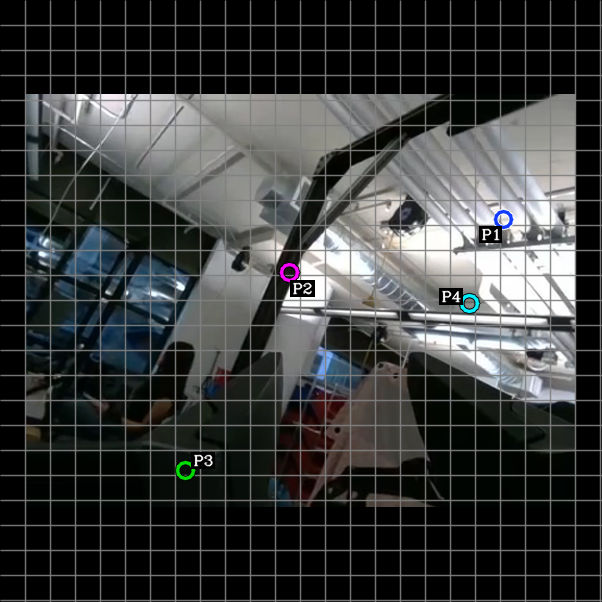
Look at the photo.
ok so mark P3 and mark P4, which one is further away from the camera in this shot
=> mark P4
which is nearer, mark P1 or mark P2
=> mark P2
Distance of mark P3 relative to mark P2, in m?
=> 0.65 metres
